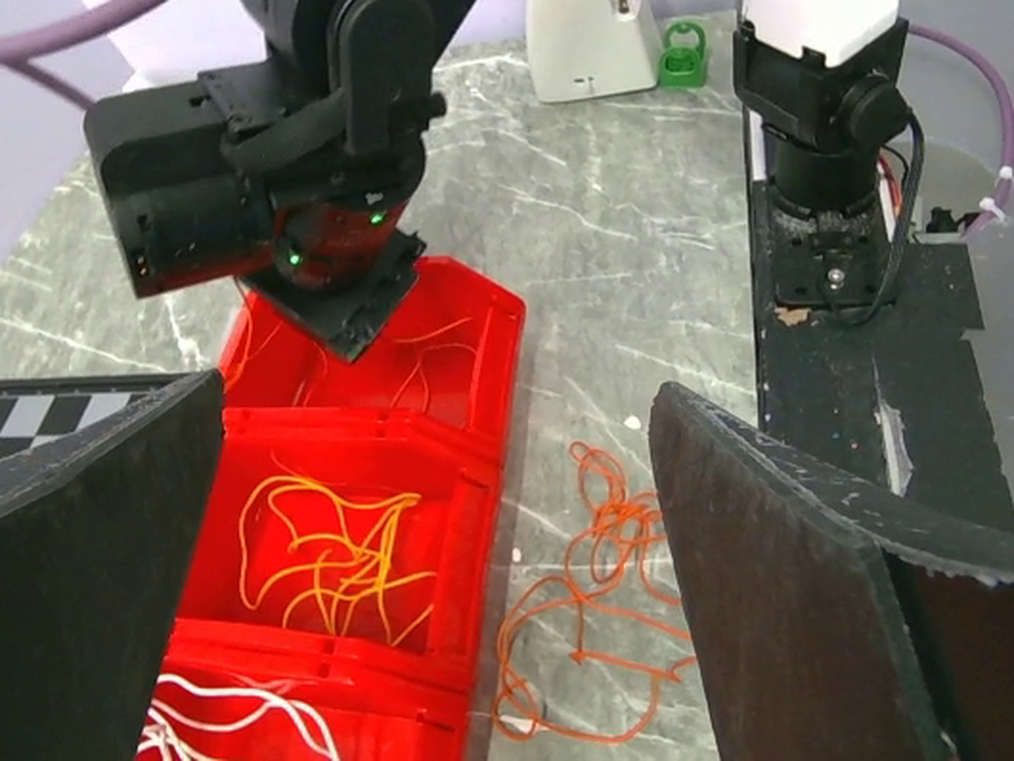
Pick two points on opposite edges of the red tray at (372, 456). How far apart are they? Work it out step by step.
True size ~ 12.3 cm
Edges: (325, 653), (375, 413)
Size in pixels = sqrt((375 - 325)**2 + (653 - 413)**2) = 245 px
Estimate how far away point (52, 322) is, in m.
0.669
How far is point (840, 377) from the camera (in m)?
0.437
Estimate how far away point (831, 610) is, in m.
0.075
